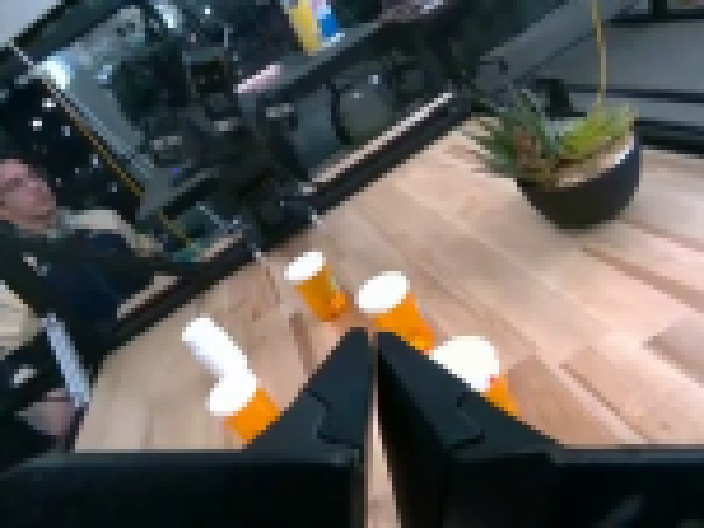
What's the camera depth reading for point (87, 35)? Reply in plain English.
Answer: The camera sees point (87, 35) at a depth of 286.9 cm.
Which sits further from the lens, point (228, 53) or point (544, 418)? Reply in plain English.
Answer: Ranking point (544, 418) and point (228, 53) by depth, the farther comes out as point (228, 53).
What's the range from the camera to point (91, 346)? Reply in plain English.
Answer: Point (91, 346) has a depth from the camera of 74.5 cm.
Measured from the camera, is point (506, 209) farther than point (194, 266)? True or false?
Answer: false
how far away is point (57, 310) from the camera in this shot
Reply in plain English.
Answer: The camera's distance to point (57, 310) comes out to 71.4 cm.
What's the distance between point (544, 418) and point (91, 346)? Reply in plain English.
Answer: The 3D distance between point (544, 418) and point (91, 346) comes to 69.4 cm.
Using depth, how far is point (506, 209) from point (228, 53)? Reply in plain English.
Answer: distance from point (506, 209) to point (228, 53) is roughly 36.2 cm
